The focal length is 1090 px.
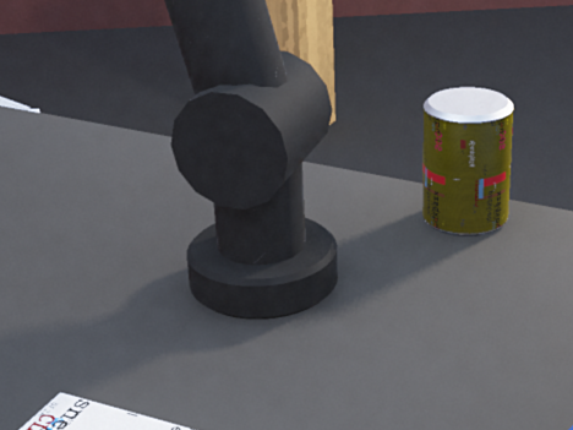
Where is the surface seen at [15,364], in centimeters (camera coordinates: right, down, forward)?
(-19.3, 10.6, 78.4)

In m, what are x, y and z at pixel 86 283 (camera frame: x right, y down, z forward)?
(-0.161, 0.055, 0.883)

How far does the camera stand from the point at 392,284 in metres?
0.859

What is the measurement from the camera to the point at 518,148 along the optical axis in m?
2.835

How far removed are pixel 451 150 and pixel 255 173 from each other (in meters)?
0.198

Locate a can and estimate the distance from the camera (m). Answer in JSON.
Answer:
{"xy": [467, 161], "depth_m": 0.890}

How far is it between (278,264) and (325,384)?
0.117 m

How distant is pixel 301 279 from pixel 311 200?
0.200 m

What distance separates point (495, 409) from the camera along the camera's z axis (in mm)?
710

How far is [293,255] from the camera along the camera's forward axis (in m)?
0.833

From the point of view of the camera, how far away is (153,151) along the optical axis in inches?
44.19

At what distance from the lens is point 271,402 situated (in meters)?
0.729

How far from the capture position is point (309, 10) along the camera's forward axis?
2805mm

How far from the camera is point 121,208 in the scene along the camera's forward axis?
3.295 ft
